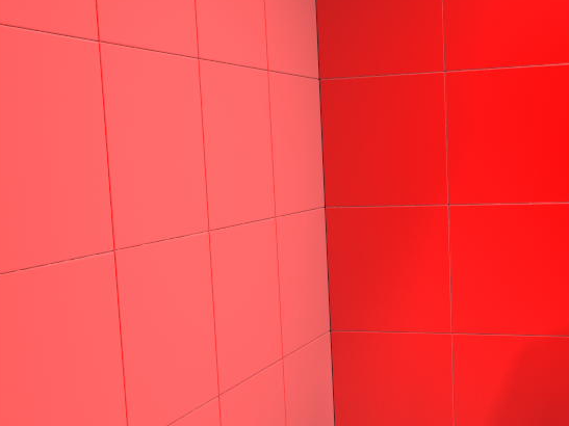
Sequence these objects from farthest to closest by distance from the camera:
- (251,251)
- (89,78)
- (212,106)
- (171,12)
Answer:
(251,251) → (212,106) → (171,12) → (89,78)

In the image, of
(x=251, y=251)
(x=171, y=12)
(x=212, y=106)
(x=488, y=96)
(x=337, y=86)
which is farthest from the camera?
(x=337, y=86)

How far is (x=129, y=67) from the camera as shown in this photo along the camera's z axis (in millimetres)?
2380

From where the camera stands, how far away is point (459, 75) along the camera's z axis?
135 inches

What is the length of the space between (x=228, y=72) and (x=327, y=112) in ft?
2.67

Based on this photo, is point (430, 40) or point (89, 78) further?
point (430, 40)

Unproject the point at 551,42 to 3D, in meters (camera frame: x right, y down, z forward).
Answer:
(0.96, -0.62, 3.29)

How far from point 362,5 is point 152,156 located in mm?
1412

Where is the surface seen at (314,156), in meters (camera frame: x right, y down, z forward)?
(0.12, -0.22, 3.58)

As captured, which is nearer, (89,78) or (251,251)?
(89,78)

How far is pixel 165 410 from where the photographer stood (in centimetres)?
249

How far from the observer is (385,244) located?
3.59 meters

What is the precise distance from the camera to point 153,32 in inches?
98.1

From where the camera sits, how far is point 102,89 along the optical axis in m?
2.27

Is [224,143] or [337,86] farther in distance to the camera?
[337,86]

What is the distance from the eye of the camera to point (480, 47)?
3.39 metres

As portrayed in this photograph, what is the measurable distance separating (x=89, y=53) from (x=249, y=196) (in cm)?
92

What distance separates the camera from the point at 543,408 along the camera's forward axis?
11.1 ft

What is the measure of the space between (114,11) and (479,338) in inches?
74.5

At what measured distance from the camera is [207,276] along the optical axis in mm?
2736

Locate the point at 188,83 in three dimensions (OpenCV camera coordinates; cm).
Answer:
(-27, -36, 266)

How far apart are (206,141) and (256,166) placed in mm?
354

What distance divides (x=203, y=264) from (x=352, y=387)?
123 centimetres
